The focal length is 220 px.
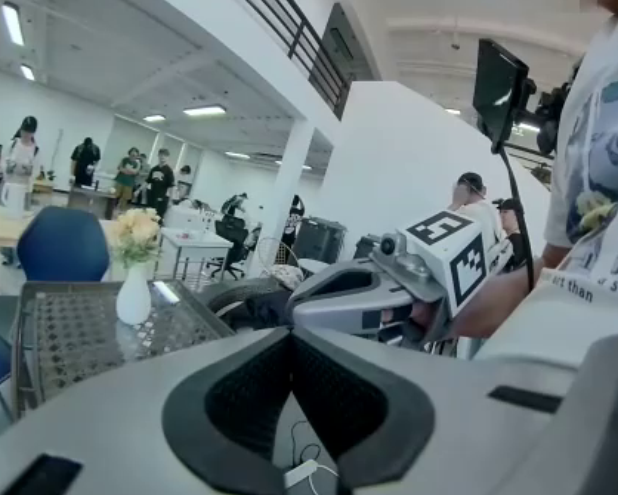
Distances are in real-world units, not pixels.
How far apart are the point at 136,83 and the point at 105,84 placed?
3.450ft

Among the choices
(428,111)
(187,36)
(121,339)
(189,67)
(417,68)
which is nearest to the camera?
(121,339)

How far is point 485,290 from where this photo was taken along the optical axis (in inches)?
8.66

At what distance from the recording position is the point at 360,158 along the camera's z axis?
3.473 meters

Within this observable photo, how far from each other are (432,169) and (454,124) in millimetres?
849

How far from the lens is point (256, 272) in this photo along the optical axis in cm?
316.6

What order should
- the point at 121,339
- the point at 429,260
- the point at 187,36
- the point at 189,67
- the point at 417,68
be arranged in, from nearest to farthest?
the point at 429,260 < the point at 121,339 < the point at 187,36 < the point at 189,67 < the point at 417,68

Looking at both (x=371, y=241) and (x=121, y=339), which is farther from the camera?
(x=371, y=241)

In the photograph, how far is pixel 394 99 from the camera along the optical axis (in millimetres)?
3212

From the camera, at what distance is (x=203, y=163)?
5794 mm

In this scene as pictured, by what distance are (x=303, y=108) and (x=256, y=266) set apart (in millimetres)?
2321

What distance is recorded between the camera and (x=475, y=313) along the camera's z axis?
0.723 feet

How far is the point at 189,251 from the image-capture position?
2106 millimetres

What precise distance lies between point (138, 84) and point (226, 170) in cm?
319.7

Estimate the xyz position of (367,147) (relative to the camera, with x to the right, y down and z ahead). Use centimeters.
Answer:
(99.3, -163.6, 342.0)

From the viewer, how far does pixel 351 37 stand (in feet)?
13.867

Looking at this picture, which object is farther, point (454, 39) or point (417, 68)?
point (417, 68)

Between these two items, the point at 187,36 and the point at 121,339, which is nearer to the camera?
the point at 121,339

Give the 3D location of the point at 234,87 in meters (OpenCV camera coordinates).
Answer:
(-1.093, -2.402, 2.725)

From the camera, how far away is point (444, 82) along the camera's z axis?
185.84 inches

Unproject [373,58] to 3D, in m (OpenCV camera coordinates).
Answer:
(1.628, -4.338, 4.071)

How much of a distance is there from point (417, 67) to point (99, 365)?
753.4cm

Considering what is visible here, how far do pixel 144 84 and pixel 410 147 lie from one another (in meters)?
4.736
